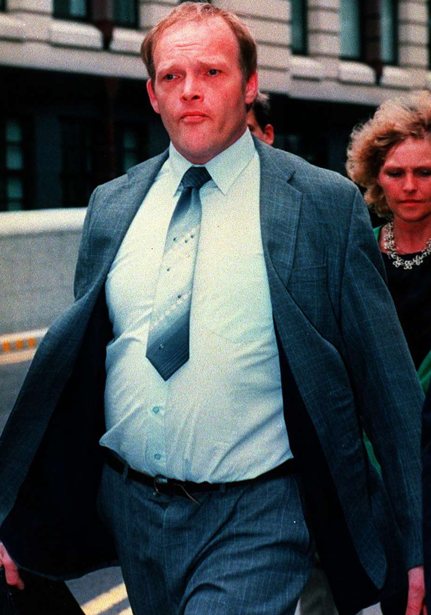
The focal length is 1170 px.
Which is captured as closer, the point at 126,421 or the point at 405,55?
the point at 126,421

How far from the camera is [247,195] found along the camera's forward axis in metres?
2.50

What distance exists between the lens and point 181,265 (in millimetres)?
2439

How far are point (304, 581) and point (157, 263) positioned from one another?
727 millimetres

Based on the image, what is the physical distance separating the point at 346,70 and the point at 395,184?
0.45 meters

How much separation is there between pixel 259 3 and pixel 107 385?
1.47 meters

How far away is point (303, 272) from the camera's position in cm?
236

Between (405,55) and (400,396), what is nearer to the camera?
(400,396)

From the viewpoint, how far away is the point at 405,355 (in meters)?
2.41

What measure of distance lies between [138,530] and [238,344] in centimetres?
46

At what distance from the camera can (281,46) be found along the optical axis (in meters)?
3.50

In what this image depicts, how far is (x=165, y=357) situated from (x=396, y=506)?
1.90 ft

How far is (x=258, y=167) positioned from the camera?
2.55 metres

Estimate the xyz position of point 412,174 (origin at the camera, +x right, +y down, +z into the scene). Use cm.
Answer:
(55, -37, 328)

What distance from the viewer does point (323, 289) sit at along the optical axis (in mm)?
2382

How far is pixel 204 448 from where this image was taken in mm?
2349

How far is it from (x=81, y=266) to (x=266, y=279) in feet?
1.44

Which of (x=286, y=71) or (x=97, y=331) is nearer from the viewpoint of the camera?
(x=97, y=331)

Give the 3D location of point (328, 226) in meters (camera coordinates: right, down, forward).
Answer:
(0.23, -0.17, 2.42)

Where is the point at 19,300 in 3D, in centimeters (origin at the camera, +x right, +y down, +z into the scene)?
(-61, -2, 364)

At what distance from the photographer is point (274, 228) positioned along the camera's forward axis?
7.85 feet
